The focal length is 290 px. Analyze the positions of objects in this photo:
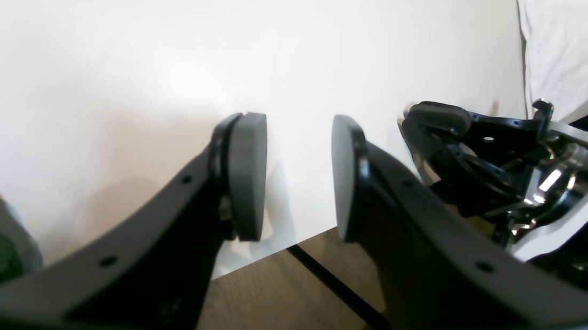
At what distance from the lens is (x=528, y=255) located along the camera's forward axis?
19.3 centimetres

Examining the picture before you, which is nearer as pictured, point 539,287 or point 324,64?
point 539,287

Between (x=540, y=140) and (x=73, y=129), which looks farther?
(x=540, y=140)

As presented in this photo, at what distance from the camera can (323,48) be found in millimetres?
204

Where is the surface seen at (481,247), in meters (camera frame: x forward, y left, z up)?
(0.059, -0.038, -0.017)

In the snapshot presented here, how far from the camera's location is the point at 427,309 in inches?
2.58

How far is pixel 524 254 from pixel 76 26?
29.3 centimetres

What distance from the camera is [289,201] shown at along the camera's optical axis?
0.20m

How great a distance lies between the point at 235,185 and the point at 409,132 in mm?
192

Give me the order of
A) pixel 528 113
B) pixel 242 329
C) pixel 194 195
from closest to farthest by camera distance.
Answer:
pixel 194 195 → pixel 528 113 → pixel 242 329

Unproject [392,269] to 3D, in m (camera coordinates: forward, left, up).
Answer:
(0.079, -0.027, -0.028)

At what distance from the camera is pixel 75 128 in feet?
0.47

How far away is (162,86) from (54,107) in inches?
1.97

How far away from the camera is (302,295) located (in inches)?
40.43

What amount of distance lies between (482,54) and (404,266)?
0.30m

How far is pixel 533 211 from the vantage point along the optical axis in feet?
0.65

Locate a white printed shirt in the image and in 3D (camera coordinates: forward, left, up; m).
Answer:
(574, 33), at (0.345, -0.341, 0.160)

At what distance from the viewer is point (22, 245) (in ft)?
0.46
